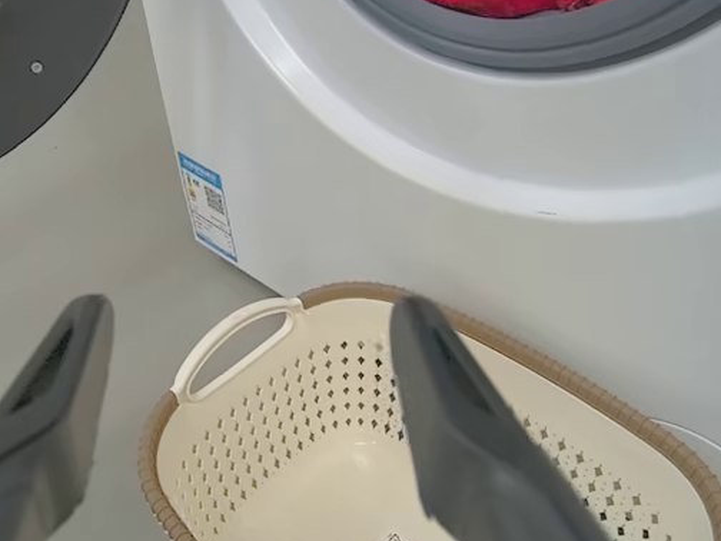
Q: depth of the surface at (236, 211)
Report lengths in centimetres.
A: About 61cm.
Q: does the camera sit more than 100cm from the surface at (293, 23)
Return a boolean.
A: False
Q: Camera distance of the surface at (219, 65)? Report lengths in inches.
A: About 20in.
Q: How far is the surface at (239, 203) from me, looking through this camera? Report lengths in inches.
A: About 24in.
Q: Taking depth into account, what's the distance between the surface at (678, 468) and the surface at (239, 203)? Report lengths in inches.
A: About 15in.
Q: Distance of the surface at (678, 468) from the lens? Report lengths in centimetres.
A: About 40cm.
